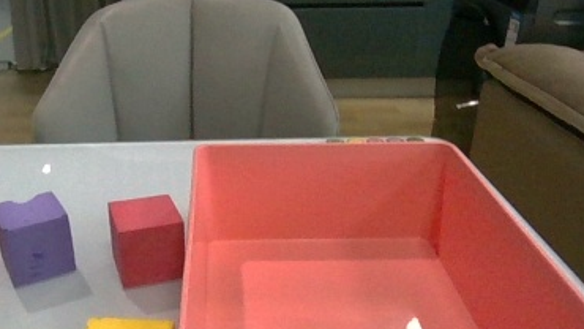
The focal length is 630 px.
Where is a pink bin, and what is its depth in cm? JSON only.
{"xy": [374, 313], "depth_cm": 53.6}
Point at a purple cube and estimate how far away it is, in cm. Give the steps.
Pixel: (33, 230)
Edge pixels: (27, 201), (44, 278)
Size in the image = √((44 - 27)² + (278 - 201)²) = 79 px
Actual size ≈ 7.3 cm
Distance from the camera = focal length · actual size / size in the image = 630 · 7.3 / 79 = 58.2 cm
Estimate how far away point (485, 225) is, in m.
0.51
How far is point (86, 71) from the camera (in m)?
1.02
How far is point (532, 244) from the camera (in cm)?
42.9
